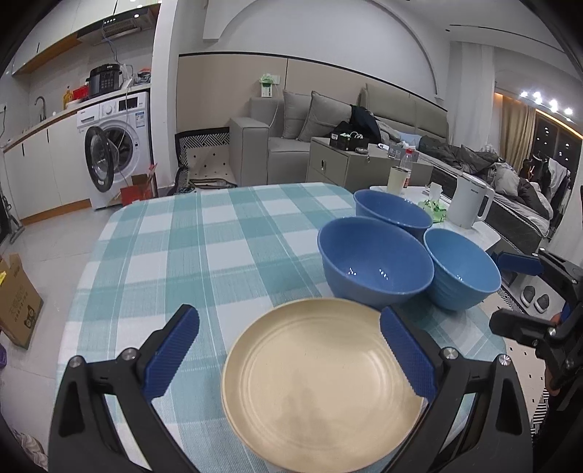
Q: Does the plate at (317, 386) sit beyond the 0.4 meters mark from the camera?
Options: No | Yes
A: No
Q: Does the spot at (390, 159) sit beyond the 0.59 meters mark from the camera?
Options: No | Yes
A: Yes
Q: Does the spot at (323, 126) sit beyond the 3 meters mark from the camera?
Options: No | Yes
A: No
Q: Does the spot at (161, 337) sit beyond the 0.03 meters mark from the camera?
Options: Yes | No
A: Yes
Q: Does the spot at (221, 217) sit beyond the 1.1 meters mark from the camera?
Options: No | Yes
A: No
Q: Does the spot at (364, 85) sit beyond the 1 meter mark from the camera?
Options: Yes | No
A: Yes
